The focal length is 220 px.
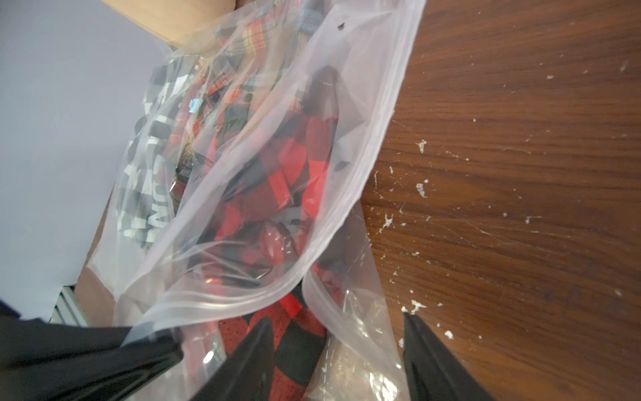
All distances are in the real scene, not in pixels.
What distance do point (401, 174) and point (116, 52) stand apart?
0.702m

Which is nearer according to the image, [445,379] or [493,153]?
[445,379]

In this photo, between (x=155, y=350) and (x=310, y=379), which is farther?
(x=310, y=379)

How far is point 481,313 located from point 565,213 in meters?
0.085

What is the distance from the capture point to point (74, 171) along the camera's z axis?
1.650 ft

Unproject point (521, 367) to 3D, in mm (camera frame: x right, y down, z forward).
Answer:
(127, 97, 141)

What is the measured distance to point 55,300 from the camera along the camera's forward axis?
496mm

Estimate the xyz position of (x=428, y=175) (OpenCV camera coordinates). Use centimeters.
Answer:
(9.7, -2.1, 20.1)

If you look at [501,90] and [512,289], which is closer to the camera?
[512,289]

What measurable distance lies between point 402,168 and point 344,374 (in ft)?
0.574

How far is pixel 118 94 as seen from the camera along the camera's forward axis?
0.545 m

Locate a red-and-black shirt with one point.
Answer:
(287,174)

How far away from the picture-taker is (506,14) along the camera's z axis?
0.650 ft

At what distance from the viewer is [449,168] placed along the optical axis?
0.193 metres

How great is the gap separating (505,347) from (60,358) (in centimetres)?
23.9

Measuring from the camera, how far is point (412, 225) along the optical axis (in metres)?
0.196

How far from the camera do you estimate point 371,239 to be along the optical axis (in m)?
0.209

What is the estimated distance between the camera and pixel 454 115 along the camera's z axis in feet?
0.665
